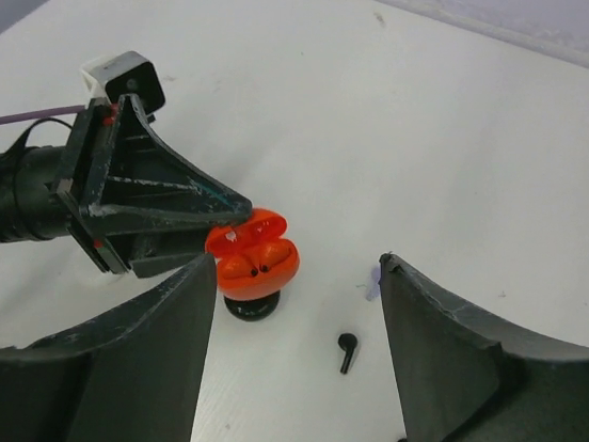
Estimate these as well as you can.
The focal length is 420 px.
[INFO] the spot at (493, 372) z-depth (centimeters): 6.2
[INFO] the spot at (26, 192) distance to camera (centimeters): 23.5
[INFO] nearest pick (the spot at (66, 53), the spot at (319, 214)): spot at (319, 214)
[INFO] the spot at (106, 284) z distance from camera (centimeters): 38.5
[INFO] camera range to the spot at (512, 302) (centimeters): 36.1
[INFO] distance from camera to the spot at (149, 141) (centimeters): 25.0
